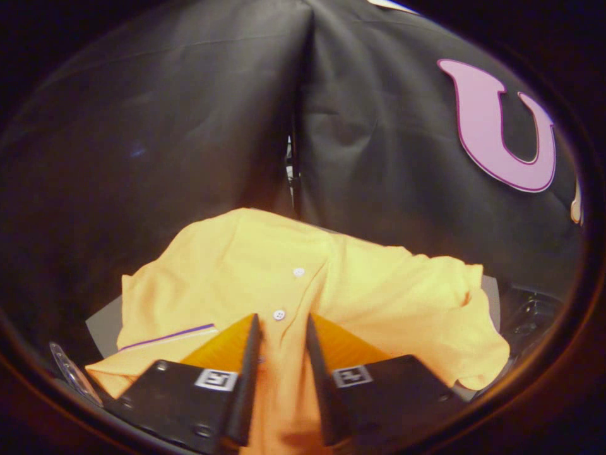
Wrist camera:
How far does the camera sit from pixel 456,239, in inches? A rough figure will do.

around 14 in

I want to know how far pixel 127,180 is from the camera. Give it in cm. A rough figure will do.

around 20 cm

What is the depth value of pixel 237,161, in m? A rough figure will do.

around 0.30 m

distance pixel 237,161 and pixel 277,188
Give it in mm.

around 111 mm

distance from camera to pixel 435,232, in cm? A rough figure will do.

around 39 cm

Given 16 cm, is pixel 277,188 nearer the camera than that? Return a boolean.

false

